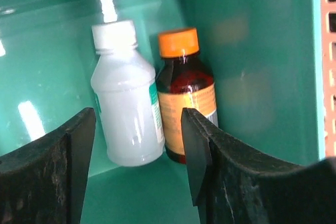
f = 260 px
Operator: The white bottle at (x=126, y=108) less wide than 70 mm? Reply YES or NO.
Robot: YES.
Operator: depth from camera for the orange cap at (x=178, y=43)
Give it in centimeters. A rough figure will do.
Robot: 18 cm.
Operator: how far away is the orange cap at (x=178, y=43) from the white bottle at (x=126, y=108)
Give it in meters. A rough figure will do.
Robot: 0.06 m.
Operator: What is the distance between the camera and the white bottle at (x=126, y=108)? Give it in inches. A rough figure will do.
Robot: 7 in.
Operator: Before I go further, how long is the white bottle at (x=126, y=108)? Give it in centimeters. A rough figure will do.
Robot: 10 cm.
